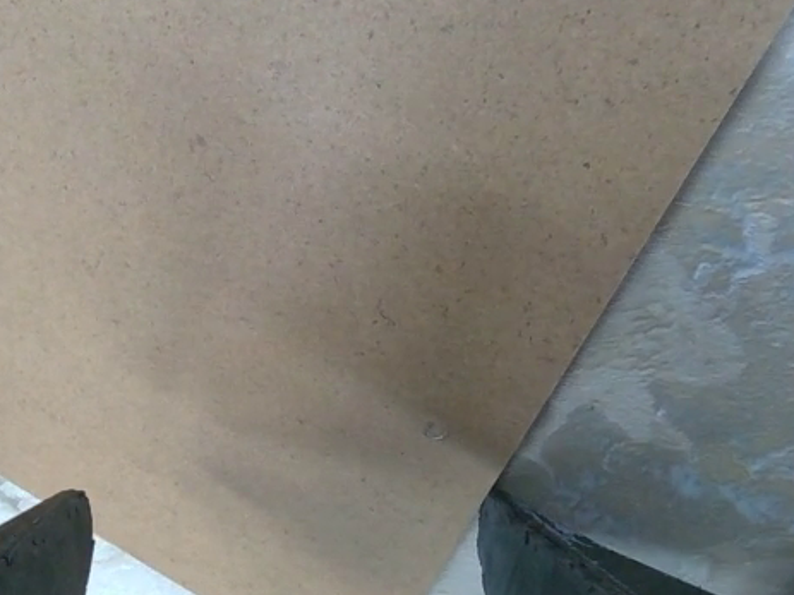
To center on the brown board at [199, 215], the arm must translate left.
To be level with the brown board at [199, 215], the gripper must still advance 4cm.
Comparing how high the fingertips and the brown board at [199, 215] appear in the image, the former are lower.
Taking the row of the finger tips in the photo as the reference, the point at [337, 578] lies below it.
